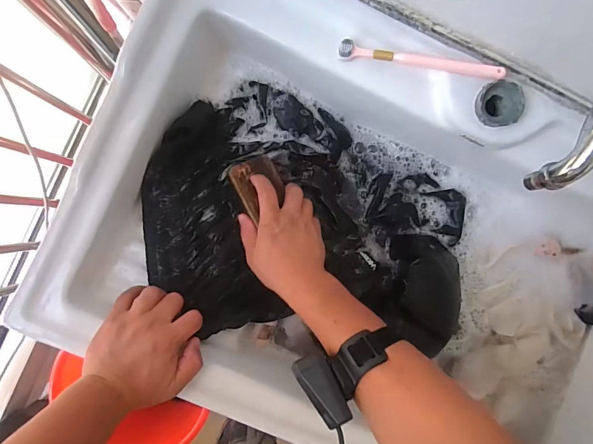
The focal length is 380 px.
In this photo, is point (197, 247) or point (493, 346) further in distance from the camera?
point (493, 346)

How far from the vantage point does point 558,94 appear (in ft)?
1.468

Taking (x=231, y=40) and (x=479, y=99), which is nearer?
(x=479, y=99)

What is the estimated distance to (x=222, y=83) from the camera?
53.1 cm

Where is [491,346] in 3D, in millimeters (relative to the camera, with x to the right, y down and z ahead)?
(301, 192, 590)

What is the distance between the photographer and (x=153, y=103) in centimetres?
45.8

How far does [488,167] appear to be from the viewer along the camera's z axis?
1.831ft

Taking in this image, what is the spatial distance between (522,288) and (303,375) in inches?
15.71

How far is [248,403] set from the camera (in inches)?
18.26

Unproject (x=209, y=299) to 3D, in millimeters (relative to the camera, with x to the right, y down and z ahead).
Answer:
(-111, 99, 492)

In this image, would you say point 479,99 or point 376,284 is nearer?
point 479,99

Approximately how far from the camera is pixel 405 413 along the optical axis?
33.6cm

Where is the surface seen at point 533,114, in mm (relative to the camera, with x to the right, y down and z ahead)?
(280, -127, 451)

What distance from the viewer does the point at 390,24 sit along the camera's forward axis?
440mm

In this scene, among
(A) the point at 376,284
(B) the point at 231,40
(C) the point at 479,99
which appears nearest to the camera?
(C) the point at 479,99

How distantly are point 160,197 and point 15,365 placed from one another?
35.28 inches

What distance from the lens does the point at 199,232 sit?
20.10 inches

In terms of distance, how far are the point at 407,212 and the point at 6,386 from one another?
1.156 m

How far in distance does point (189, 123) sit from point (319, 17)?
215 millimetres

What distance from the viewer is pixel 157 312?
43.1 centimetres

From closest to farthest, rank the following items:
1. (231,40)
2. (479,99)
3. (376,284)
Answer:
(479,99), (231,40), (376,284)

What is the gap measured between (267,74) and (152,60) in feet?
0.504

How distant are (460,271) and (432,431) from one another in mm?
309
